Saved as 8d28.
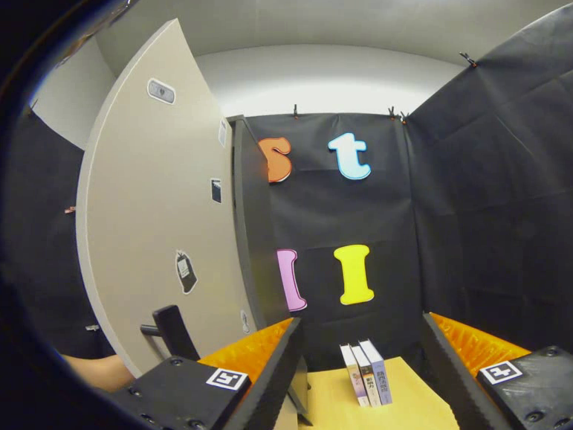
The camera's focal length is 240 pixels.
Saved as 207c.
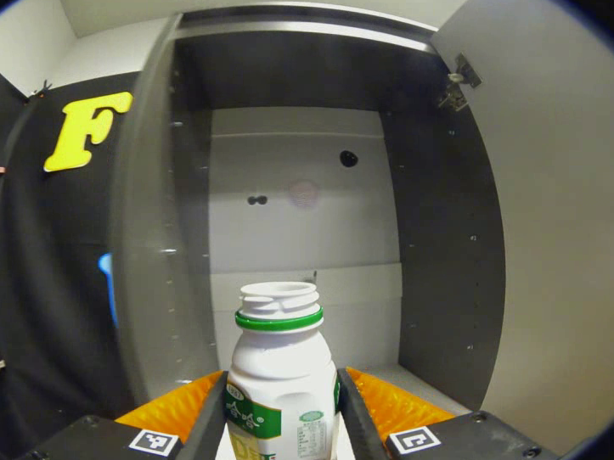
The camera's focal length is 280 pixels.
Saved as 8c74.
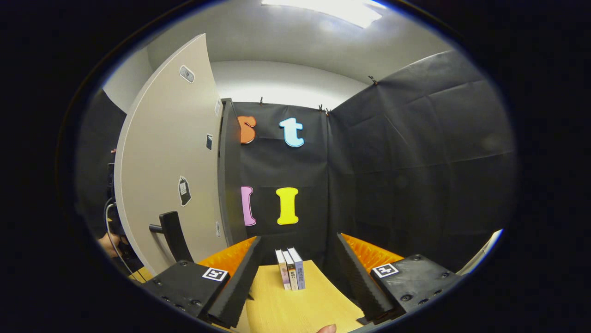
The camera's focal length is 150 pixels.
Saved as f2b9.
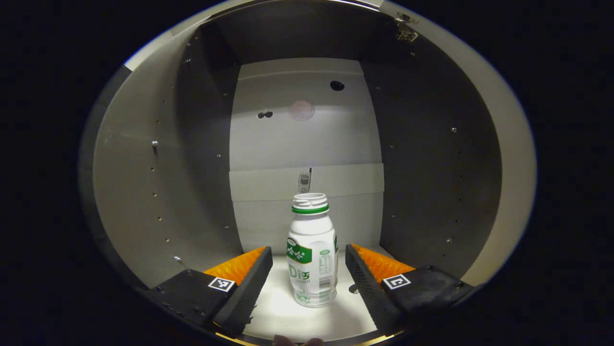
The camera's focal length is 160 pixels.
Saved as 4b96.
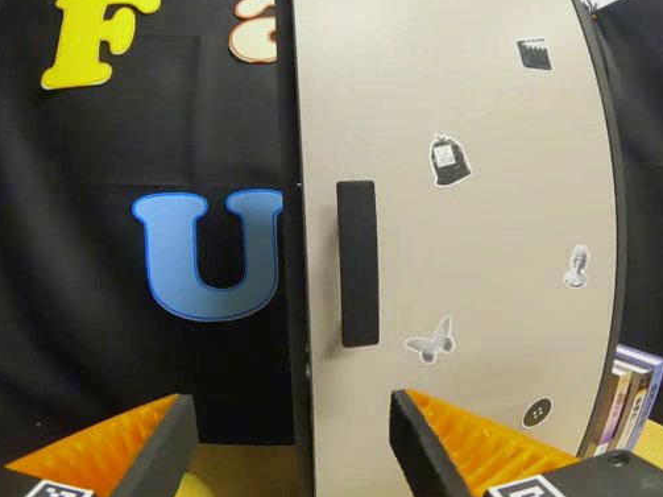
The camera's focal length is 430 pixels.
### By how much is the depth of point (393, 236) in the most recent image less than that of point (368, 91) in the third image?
0.398 meters

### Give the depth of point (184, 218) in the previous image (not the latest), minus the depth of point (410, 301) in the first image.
-0.854 meters

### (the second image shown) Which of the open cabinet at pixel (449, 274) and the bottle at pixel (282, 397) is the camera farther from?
the open cabinet

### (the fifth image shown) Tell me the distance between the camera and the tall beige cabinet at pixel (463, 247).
0.384 meters

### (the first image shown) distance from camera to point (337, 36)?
1.366 meters

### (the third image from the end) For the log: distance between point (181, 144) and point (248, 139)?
0.903 meters

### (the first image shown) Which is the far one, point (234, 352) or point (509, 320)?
point (509, 320)

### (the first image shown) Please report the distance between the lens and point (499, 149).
0.503 meters

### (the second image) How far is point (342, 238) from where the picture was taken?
0.504 meters

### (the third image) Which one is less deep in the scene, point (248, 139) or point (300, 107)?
point (248, 139)

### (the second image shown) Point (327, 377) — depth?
0.104 meters

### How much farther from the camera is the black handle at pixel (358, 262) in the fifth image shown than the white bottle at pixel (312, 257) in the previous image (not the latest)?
0.218 meters

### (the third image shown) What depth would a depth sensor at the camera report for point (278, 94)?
1.271 meters

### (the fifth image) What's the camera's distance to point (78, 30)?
0.742 meters

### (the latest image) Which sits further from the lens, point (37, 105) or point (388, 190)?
point (37, 105)

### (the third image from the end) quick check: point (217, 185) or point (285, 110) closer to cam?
point (217, 185)

